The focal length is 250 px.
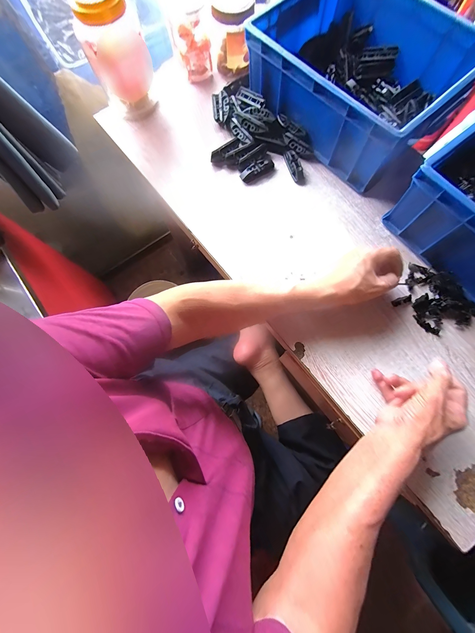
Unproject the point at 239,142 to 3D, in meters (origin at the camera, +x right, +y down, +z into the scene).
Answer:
(0.003, -0.352, 0.505)

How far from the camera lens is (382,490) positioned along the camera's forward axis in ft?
0.925

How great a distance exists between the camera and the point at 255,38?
16.93 inches

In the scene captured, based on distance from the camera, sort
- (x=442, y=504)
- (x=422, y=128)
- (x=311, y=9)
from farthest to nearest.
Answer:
(x=311, y=9), (x=422, y=128), (x=442, y=504)

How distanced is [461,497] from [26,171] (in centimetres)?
96.7

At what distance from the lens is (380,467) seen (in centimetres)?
29.4

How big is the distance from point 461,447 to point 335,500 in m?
0.227

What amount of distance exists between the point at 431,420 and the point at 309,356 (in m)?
0.171

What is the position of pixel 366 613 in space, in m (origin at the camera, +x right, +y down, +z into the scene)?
(0.524, 1.205, 1.011)

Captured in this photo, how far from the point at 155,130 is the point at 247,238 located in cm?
31.3

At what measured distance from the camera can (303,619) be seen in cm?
24.2

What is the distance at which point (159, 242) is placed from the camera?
128.6 cm

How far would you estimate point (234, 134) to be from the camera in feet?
1.669

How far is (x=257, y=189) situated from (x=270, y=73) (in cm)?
19.8

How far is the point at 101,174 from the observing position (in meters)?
1.013

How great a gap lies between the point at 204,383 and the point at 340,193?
46.9 centimetres

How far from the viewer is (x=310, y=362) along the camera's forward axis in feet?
1.346

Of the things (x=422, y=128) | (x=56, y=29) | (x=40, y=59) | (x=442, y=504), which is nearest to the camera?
(x=442, y=504)

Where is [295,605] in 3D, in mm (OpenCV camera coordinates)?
(58, 291, 251)

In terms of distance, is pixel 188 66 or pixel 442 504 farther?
pixel 188 66

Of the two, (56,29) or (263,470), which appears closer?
(263,470)

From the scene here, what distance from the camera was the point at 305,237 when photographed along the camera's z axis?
0.460 metres
